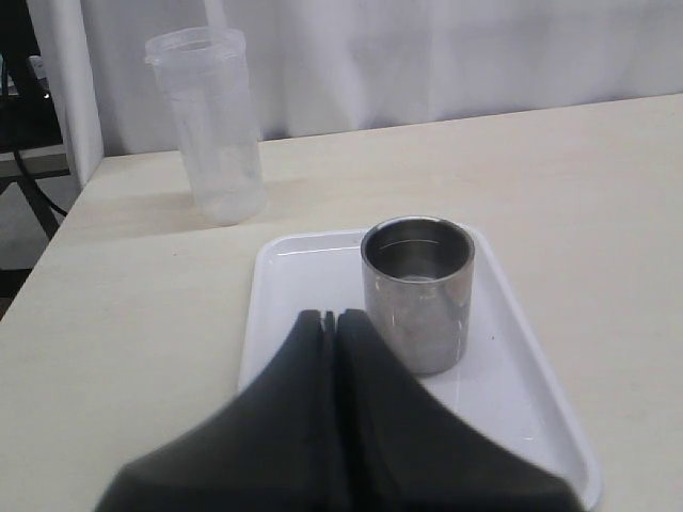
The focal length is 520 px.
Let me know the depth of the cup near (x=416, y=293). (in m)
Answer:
0.304 m
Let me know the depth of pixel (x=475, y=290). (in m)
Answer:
0.400 m
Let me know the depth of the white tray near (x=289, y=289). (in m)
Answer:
0.419 m
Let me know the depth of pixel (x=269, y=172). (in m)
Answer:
0.602 m
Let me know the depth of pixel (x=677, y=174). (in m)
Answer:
0.525 m
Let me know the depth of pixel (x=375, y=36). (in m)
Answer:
0.624 m
